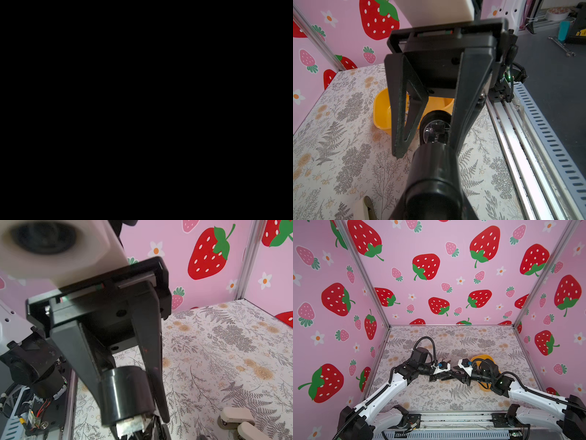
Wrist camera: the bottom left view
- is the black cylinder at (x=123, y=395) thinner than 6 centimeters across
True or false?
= True.
